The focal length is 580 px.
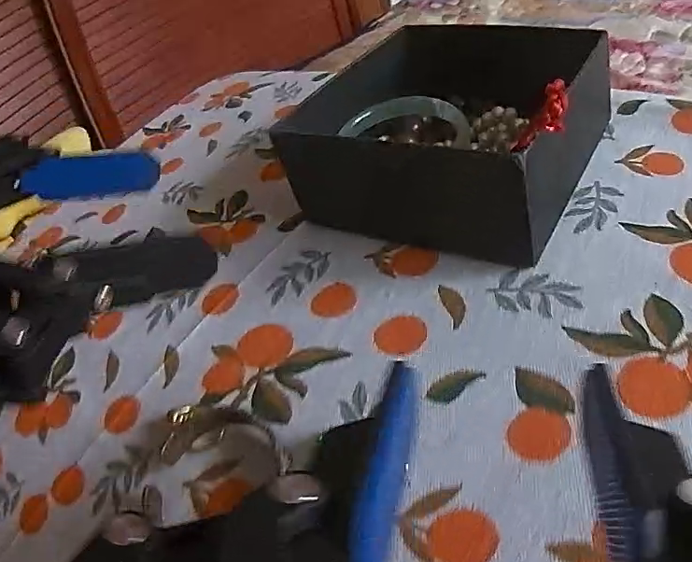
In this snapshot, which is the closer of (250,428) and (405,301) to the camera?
(250,428)

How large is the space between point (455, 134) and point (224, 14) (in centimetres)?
98.4

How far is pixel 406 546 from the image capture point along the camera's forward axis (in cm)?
16.5

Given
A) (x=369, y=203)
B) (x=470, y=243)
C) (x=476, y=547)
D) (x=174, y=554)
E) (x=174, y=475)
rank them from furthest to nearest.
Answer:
(x=369, y=203)
(x=470, y=243)
(x=174, y=475)
(x=476, y=547)
(x=174, y=554)

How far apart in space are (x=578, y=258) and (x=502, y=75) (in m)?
0.13

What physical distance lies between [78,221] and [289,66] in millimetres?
992

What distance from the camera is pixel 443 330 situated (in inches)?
8.75

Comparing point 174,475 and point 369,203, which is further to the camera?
point 369,203

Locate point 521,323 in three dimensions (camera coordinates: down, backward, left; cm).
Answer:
(1.7, -21.2, -6.6)

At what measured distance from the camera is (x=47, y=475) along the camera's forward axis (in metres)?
0.23

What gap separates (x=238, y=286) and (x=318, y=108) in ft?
0.32

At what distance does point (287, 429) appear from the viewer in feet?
0.70

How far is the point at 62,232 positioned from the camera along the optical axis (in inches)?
15.53

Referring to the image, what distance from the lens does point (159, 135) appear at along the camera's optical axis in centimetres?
46.7

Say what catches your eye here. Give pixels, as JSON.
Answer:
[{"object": "red cord", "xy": [553, 105]}]

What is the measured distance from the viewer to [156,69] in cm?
100.0

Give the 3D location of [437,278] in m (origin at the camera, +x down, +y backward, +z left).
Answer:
(-0.001, -0.245, -0.039)

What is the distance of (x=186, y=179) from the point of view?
1.269 feet
